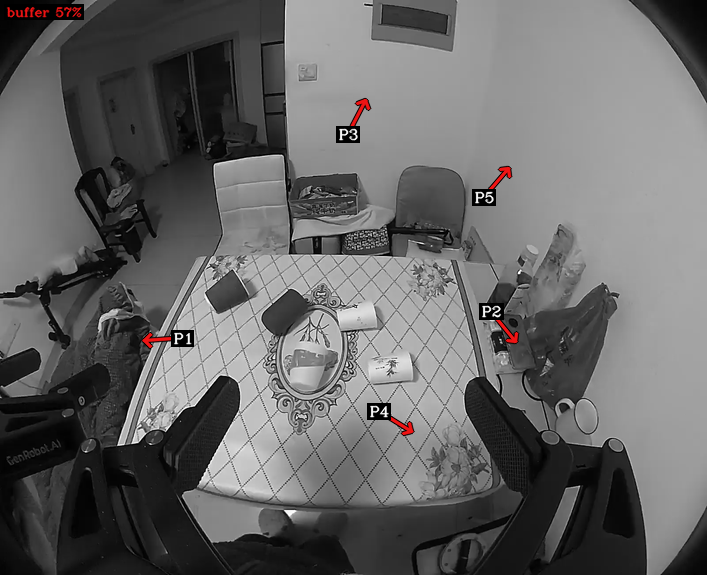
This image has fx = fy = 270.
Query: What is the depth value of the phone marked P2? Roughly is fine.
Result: 57cm
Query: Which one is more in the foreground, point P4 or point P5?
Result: point P4
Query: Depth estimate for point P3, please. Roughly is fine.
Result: 103cm
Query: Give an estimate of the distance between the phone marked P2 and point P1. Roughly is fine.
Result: 135cm
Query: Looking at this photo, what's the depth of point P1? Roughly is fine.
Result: 93cm
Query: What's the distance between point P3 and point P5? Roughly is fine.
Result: 72cm
